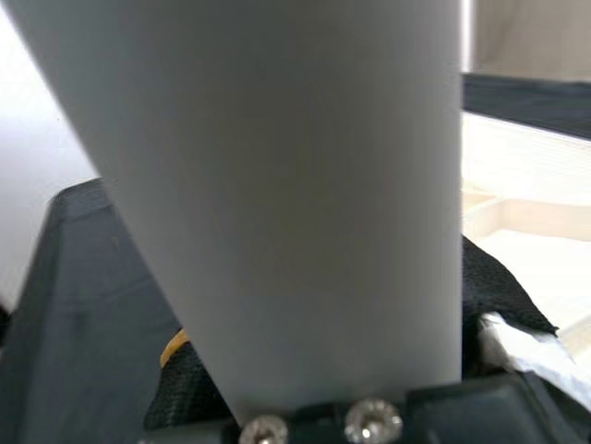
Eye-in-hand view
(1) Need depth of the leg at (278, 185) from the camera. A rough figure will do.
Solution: Depth: 2 inches.
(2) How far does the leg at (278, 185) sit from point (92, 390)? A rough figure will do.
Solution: Just about 11 inches.
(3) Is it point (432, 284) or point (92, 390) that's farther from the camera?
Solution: point (92, 390)
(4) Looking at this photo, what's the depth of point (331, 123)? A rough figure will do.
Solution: I'd say 2 inches.
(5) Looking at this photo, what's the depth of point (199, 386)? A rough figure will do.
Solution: It's about 3 inches away.
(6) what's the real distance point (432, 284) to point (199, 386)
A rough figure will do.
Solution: I get 2 inches.
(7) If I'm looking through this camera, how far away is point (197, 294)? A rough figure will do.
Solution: It's about 2 inches away.
